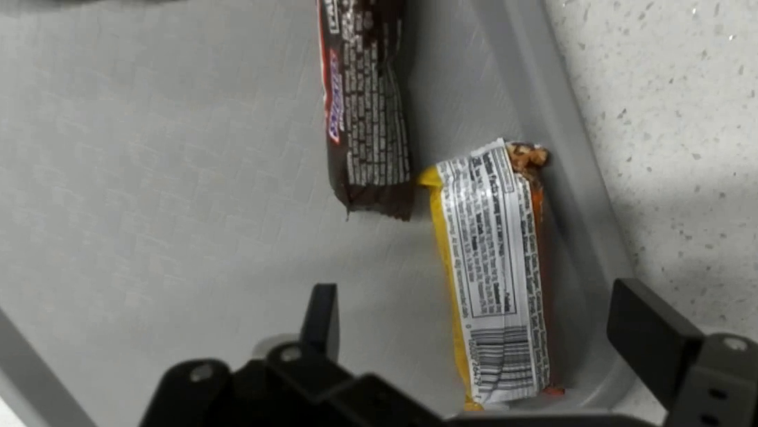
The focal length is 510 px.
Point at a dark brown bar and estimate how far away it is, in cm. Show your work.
Location: (370, 125)
Edges: (324, 112), (403, 107)
Apparent size = sqrt((403 - 324)^2 + (112 - 107)^2) = 79 px
True size: about 3.0 cm
Depth = focal length * true size / apparent size = 510 * 3.0 / 79 = 19.4 cm
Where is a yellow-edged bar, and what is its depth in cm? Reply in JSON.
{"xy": [493, 278], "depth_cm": 20.1}
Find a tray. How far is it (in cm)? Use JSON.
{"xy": [193, 209], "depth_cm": 22.8}
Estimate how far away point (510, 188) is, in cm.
19.0
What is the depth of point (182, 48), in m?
0.20
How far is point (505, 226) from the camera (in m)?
0.19
